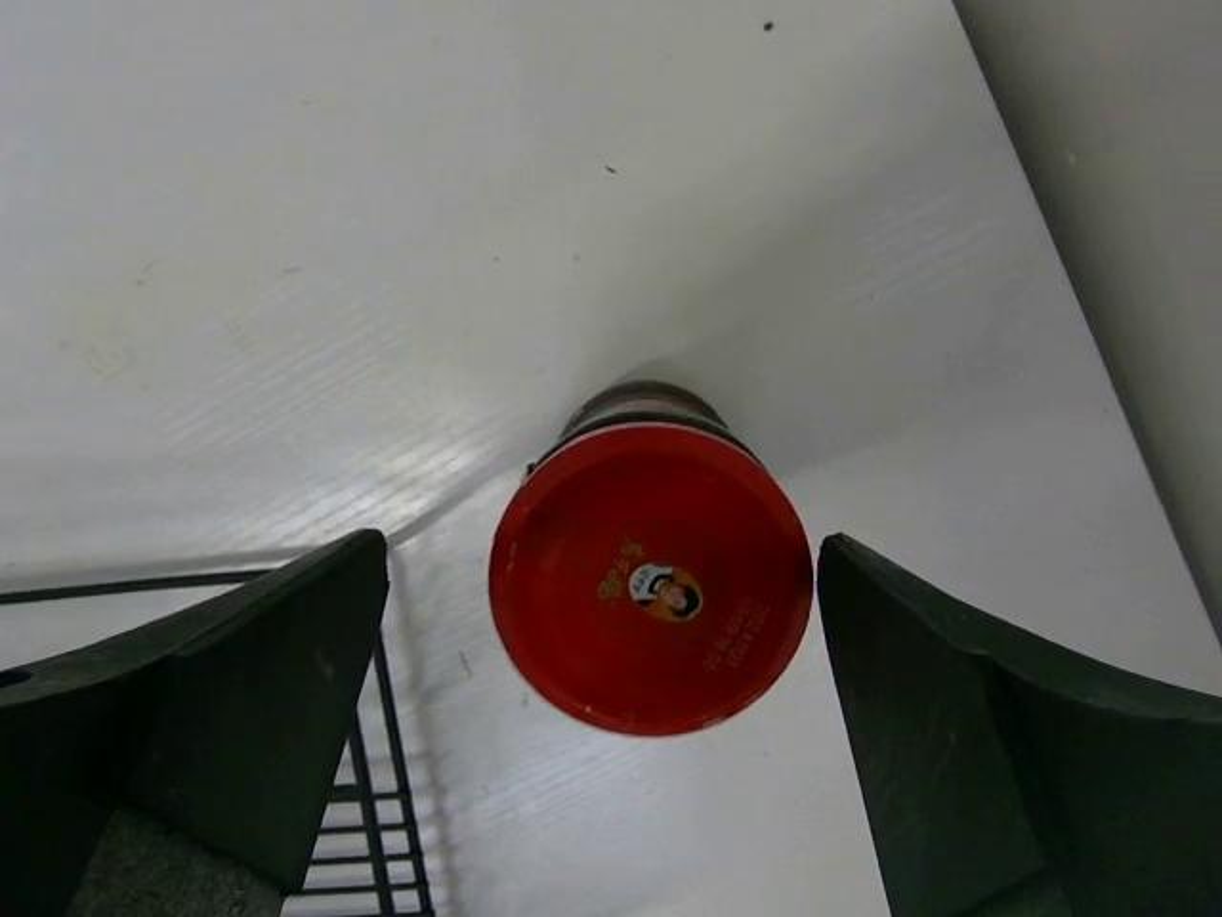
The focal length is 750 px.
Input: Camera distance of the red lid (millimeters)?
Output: I'd say 153 mm.
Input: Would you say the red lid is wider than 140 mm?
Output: No.
